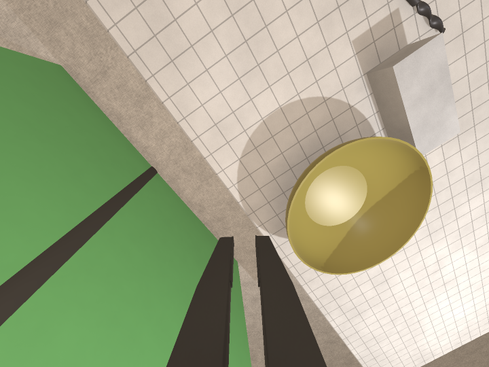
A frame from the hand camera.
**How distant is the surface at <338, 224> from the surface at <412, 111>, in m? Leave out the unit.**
0.158

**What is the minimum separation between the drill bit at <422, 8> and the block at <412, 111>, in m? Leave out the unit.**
0.023

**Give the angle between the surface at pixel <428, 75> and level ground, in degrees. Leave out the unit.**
0

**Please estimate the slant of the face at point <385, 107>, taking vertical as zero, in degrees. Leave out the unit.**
0

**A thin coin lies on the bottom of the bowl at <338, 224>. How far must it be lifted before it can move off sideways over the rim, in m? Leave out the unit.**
0.048

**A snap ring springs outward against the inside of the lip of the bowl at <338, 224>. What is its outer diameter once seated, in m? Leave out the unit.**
0.167

